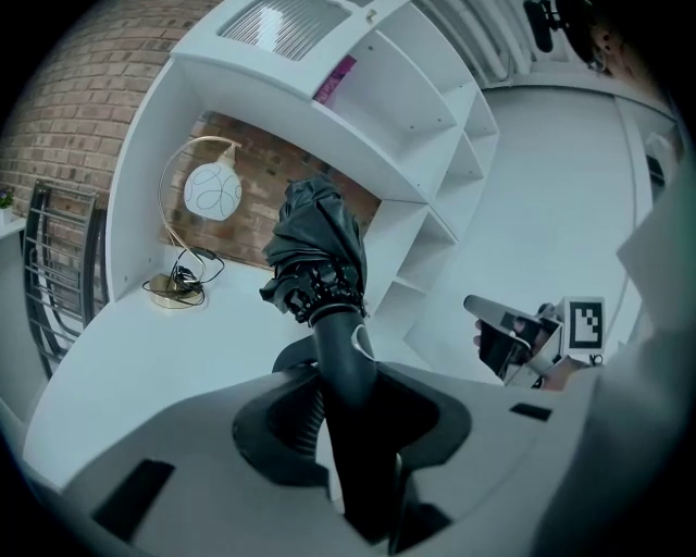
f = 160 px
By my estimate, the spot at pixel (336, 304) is 10.5 cm from the camera.
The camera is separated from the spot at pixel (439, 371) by 69.2 cm.
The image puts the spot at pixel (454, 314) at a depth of 72.0 cm.
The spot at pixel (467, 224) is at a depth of 58.9 cm.
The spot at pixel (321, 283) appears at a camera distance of 10.6 cm.
